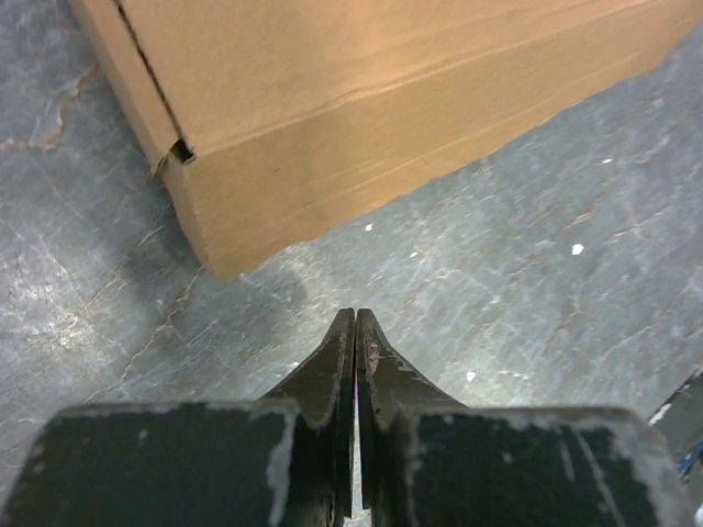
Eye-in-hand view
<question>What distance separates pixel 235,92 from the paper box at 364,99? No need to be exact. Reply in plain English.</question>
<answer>Just about 0.03 m.</answer>
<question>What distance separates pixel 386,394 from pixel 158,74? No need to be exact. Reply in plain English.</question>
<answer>Just about 0.08 m.</answer>
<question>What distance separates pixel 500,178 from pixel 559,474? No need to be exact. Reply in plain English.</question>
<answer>Just about 0.20 m.</answer>
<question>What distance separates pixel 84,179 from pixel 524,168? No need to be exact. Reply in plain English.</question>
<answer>Just about 0.19 m.</answer>
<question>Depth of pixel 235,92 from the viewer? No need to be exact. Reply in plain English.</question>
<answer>About 0.09 m from the camera.</answer>
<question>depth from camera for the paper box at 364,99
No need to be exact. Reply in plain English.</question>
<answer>0.11 m.</answer>
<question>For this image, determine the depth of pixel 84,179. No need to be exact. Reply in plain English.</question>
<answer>Around 0.13 m.</answer>
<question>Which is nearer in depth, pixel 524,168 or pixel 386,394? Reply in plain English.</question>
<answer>Pixel 386,394 is closest.</answer>
